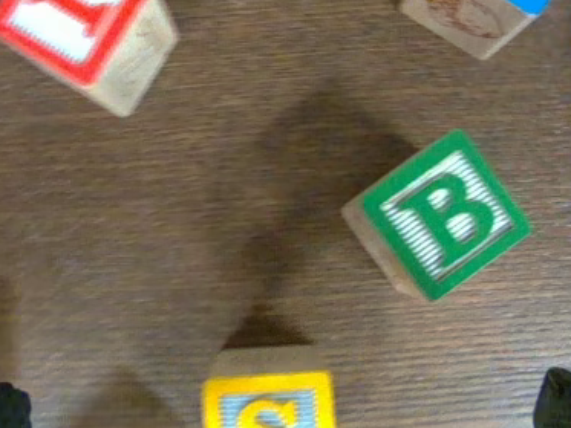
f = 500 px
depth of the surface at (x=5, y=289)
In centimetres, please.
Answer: 14.7 cm.
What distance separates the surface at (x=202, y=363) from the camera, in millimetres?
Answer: 146 mm.
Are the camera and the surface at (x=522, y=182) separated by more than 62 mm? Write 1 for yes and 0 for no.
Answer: 1
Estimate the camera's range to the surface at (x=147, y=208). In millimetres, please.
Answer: 149 mm.
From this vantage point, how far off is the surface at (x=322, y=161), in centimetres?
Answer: 15.0 cm.
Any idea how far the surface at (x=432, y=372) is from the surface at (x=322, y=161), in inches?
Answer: 2.8 in.
